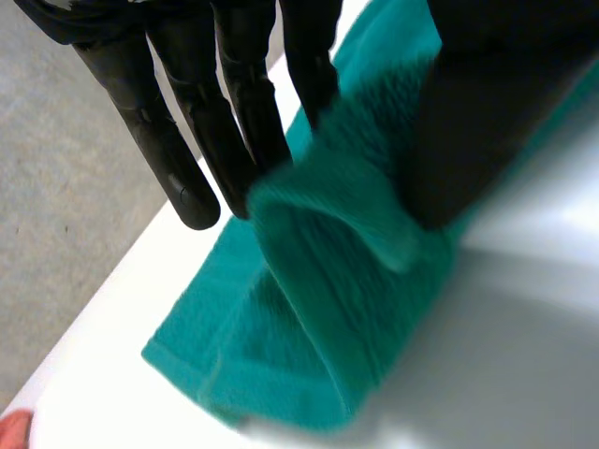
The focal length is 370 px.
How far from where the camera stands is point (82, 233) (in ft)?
2.052

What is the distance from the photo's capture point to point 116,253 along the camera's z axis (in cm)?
65.5

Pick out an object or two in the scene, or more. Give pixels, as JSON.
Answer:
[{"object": "green towel", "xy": [309, 310]}]

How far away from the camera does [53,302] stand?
61.3 cm

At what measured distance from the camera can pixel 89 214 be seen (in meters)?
0.627

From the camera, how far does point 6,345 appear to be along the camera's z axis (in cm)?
58.3

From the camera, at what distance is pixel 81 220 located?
2.041 ft

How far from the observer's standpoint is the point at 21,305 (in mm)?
589

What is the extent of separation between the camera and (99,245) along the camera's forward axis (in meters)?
0.641
